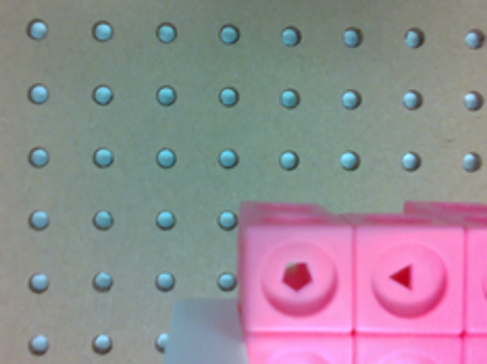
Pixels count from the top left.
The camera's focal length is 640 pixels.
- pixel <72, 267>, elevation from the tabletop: 0.000 metres
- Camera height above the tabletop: 0.245 metres
